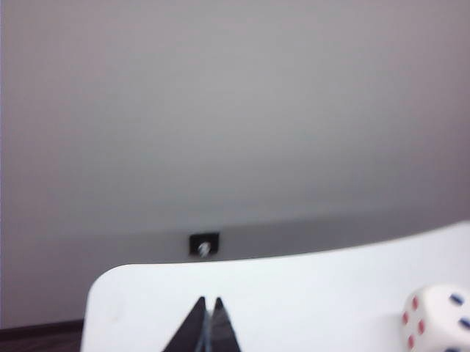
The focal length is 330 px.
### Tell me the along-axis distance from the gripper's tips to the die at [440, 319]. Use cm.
Approximately 18.4 cm.

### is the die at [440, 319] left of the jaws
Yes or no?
No.

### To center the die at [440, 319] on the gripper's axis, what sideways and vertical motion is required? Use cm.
22.8 cm to the right and 23.8 cm down.

